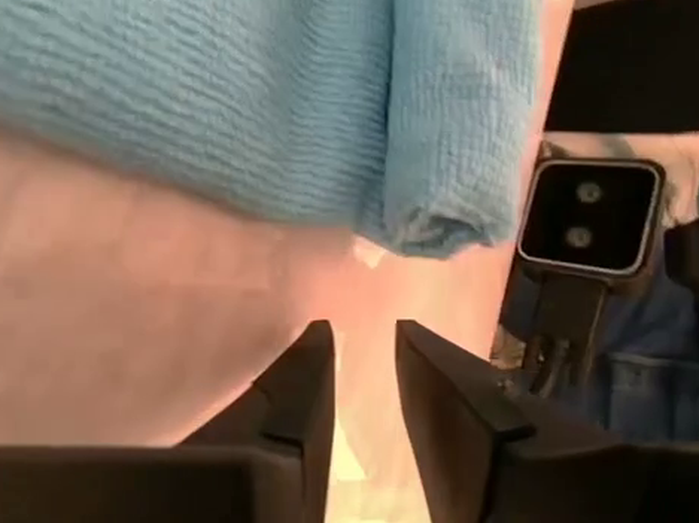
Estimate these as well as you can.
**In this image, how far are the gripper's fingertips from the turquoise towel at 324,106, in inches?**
Roughly 2.1 inches.

